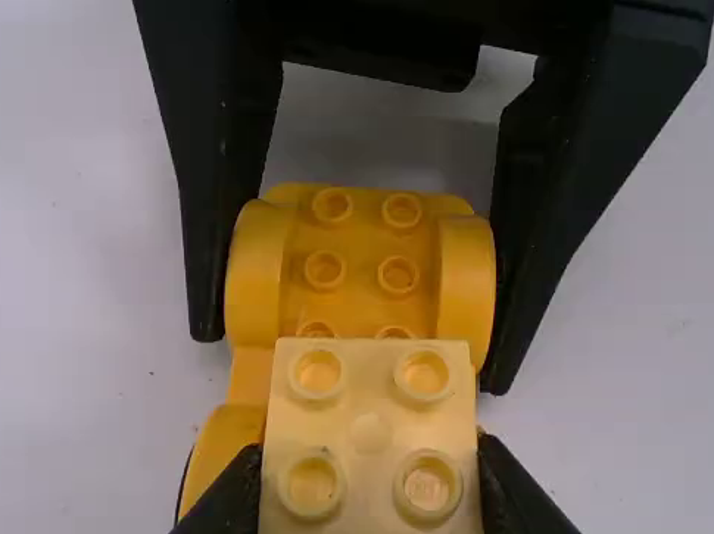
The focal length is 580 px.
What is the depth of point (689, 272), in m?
0.15
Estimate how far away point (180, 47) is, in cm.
10.0
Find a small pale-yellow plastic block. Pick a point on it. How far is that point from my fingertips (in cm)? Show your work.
Where the fingertips would meet: at (370, 471), depth ≈ 9.5 cm
Small pale-yellow plastic block: at (370, 499), depth ≈ 8.2 cm
Forward = object depth - fingertip depth = 8.2 - 9.5 = -1.3 cm
Right of the fingertips ≈ 0.0 cm
Down from the fingertips ≈ -0.1 cm
Distance = √(forward² + right² + down²) = √((-1.3)² + 0.0² + (-0.1)²) = 1.3 cm
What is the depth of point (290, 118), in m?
0.17
